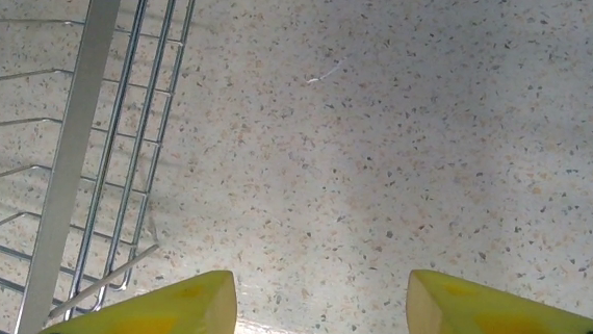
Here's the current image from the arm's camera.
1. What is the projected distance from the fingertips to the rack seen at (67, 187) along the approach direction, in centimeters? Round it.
Approximately 6 centimeters
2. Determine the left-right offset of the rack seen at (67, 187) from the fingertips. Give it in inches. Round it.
4 inches to the left
